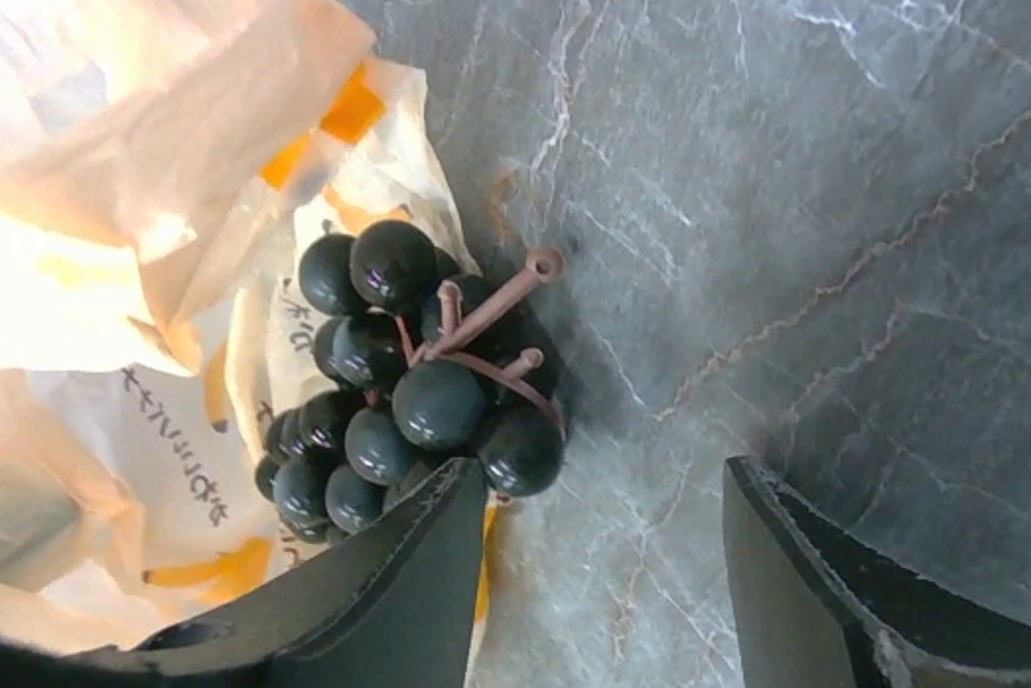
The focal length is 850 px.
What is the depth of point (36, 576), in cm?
29.0
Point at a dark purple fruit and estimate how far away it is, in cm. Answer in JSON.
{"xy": [334, 298], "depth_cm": 18.8}
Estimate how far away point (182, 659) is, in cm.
6.1
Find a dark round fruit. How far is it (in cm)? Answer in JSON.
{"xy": [391, 263], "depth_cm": 17.8}
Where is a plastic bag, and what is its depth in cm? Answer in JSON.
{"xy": [89, 174], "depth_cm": 12.2}
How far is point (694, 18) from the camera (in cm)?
13.3
